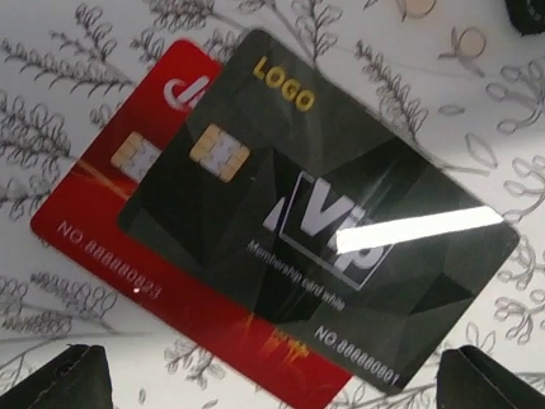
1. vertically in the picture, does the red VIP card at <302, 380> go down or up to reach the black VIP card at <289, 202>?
Up.
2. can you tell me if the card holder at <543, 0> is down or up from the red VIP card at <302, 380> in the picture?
Up.
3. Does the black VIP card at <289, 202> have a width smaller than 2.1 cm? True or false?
False.
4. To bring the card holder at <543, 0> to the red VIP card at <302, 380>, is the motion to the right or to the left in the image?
Left.
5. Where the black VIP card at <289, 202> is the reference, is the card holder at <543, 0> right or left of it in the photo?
Right.
